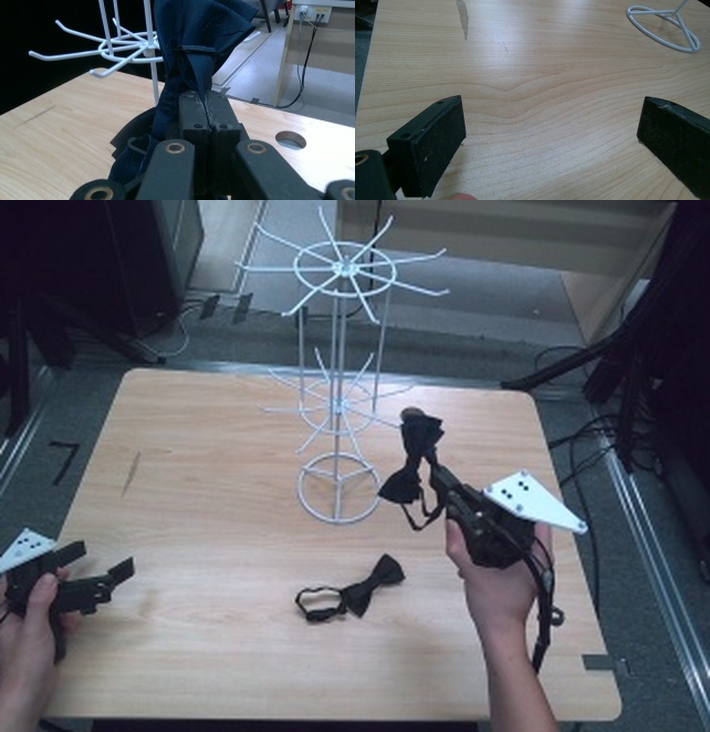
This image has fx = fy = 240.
From the camera, how far is pixel column 230, row 81? Report lengths in meters. Answer in a sentence.
Looking through the camera, pixel column 230, row 81 is about 1.95 metres away.
how far past pixel column 318, row 177 is pixel column 56, row 49, depth-wise
Report lengths in meters. Answer in a sentence.
Measured from the camera, pixel column 56, row 49 sits behind pixel column 318, row 177 by 0.90 metres.
Of pixel column 305, row 196 and pixel column 349, row 114, which has the smaller depth? Answer in a sentence.
Of the two, pixel column 305, row 196 and pixel column 349, row 114, the one nearest the camera is pixel column 305, row 196.
What distance separates pixel column 15, row 88 from the camera? Report lengths in meters. Answer in a sentence.
In camera coordinates, pixel column 15, row 88 has a depth of 1.11 metres.
